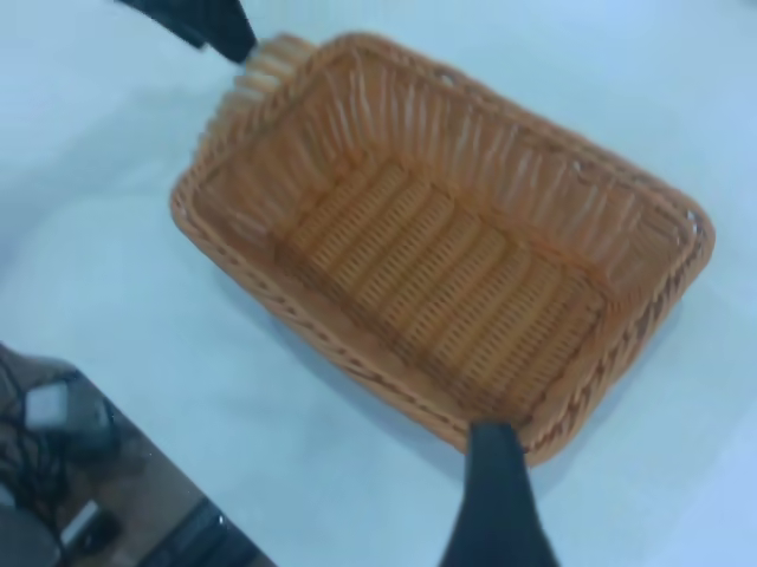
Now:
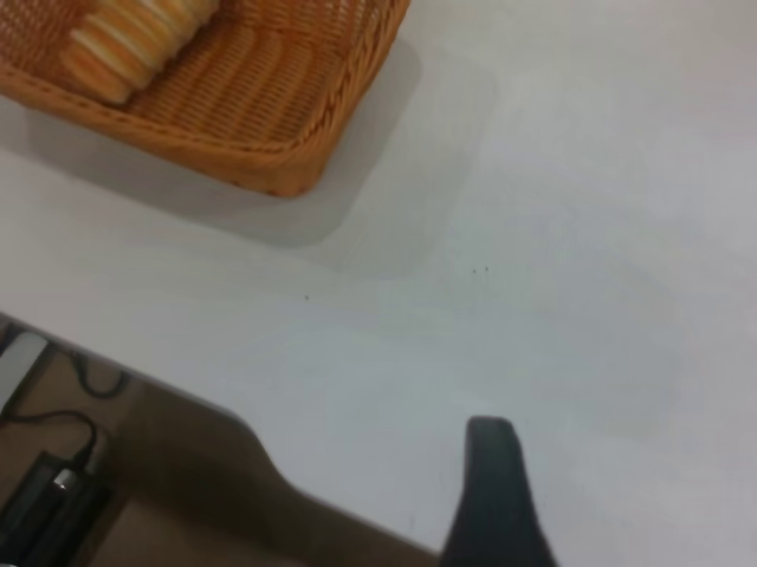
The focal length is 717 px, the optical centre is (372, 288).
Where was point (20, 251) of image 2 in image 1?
[236, 431]
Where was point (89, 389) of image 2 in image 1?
hidden
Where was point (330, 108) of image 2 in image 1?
[573, 408]
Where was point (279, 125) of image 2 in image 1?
[509, 357]
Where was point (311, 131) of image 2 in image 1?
[547, 433]
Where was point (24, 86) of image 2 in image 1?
[272, 304]
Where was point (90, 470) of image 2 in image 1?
hidden
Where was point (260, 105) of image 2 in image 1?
[494, 328]
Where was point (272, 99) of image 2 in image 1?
[507, 323]
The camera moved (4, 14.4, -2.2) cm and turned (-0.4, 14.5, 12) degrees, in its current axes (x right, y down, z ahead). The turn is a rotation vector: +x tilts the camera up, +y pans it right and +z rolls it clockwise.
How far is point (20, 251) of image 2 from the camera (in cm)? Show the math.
In image 1: (236, 431)
Lens distortion: small
With the camera's turn undone = (236, 431) rotated by (0.4, -14.5, -12) degrees = (72, 484)
Parallax in y = 484 − 251 = 233 px
Pixels from centre = 484 − 288 = 196 px
Depth = (focal length × move down − pixels from centre × move ahead) / parallax = (717 × 14.4 − 196 × (-2.2)) / 233 = (10324.8 − (-431.2)) / 233 = 10756 / 233 = 46.2 cm
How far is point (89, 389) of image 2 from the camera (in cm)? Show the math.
In image 1: hidden, so can't triangulate
Depth ≈ 125.7 cm
